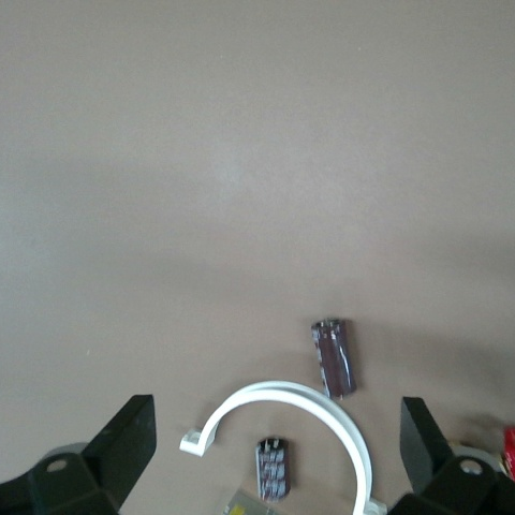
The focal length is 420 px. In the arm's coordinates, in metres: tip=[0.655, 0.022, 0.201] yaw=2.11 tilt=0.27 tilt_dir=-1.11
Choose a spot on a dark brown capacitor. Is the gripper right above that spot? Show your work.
Dark brown capacitor: pixel (329, 335)
Spot straight below the gripper: (354, 316)
Offset right in the picture ≈ -0.017 m
Offset up in the picture ≈ -0.012 m
Picture right, in the arm's axes = (cos(yaw), sin(yaw)) = (cos(2.11), sin(2.11)) = (-0.513, 0.858)
Picture up, in the arm's axes = (-sin(yaw), cos(yaw)) = (-0.858, -0.513)
Move = offset right × picture right + offset up × picture up = -0.017 × (-0.513, 0.858) + (-0.012) × (-0.858, -0.513) = (0.019, -0.008) m
Goal = tip + move = (0.655, 0.022) + (0.019, -0.008) = (0.674, 0.014) m
Distance to move = √(0.019² + (-0.008)²) = 0.021 m
Lined up (within 0.02 m)? 0.021 ≥ 0.02, so no
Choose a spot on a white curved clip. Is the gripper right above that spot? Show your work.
White curved clip: pixel (294, 394)
Spot straight below the gripper: (354, 316)
Offset right in the picture ≈ -0.050 m
Offset up in the picture ≈ -0.066 m
Picture right, in the arm's axes = (cos(yaw), sin(yaw)) = (cos(2.11), sin(2.11)) = (-0.513, 0.858)
Picture up, in the arm's axes = (-sin(yaw), cos(yaw)) = (-0.858, -0.513)
Move = offset right × picture right + offset up × picture up = -0.050 × (-0.513, 0.858) + (-0.066) × (-0.858, -0.513) = (0.082, -0.009) m
Goal = tip + move = (0.655, 0.022) + (0.082, -0.009) = (0.737, 0.013) m
Distance to move = √(0.082² + (-0.009)²) = 0.082 m
Lined up (within 0.02 m)? 0.082 ≥ 0.02, so no
